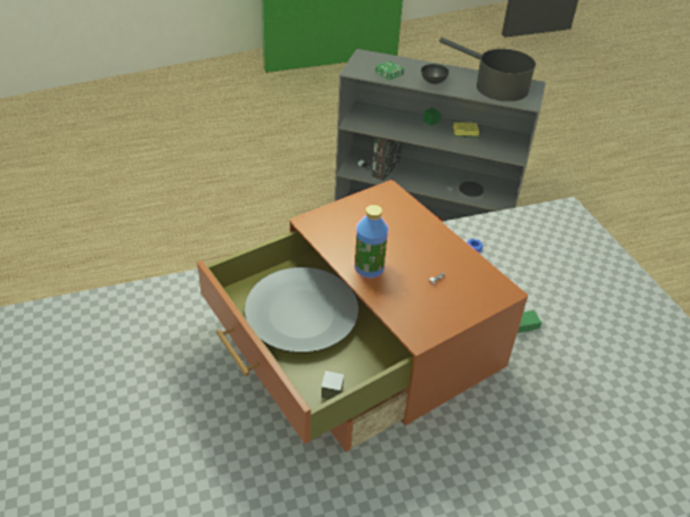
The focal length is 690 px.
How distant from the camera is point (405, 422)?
4.713 feet

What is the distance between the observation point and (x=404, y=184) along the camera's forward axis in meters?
2.909

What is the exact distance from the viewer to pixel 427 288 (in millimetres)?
1425

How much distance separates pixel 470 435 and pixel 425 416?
0.314 ft

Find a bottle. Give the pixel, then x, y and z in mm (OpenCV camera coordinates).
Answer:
(370, 243), at (51, -30, 1376)

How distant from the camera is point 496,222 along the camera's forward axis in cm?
193.7

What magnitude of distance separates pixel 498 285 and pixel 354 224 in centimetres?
34.1

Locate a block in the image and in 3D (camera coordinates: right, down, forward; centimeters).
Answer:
(332, 385), at (-2.4, 23.6, 132.4)

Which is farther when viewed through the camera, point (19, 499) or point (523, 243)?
point (523, 243)

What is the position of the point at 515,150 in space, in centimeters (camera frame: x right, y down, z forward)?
(66.5, -42.2, 270.7)

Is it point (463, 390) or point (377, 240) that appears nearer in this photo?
point (377, 240)

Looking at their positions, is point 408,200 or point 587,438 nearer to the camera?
point 587,438

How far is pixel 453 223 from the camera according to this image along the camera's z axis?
75.79 inches

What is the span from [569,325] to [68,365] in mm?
1143

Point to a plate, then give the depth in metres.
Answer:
(301, 309), 1.503 metres

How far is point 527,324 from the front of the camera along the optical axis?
1.632 metres

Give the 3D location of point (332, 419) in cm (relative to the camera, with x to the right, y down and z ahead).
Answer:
(-2.3, 29.0, 128.1)

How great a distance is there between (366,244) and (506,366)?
450mm

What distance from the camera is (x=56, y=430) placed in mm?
1401

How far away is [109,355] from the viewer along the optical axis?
1.541 meters
